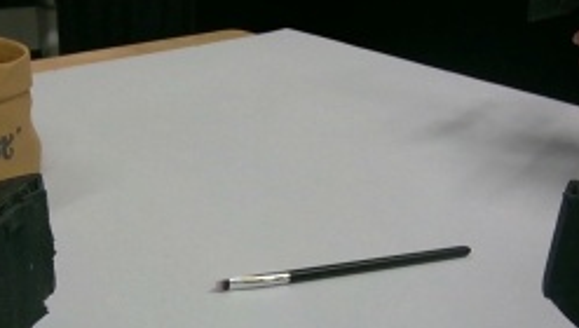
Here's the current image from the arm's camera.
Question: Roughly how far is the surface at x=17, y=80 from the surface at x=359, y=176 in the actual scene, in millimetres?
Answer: 231 mm

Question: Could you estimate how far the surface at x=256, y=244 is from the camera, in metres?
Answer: 0.278 m

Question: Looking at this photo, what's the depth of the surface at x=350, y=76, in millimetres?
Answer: 607 mm

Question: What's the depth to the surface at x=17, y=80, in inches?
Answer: 10.3 in

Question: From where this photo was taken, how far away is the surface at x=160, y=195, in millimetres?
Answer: 307 mm

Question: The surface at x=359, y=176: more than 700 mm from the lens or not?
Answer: No

